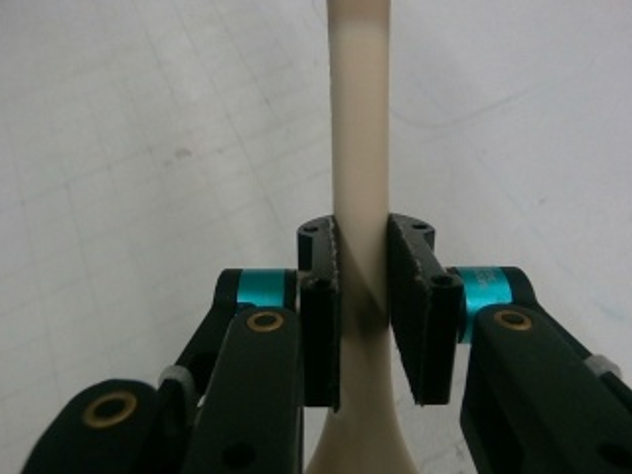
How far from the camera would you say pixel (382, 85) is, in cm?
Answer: 9.5 cm
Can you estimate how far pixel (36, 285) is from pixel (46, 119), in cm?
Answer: 10.5 cm
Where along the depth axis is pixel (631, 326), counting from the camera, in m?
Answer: 0.180 m
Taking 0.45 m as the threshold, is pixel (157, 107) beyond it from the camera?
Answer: no
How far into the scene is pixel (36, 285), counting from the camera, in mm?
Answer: 207 mm
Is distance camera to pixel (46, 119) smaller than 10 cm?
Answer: no
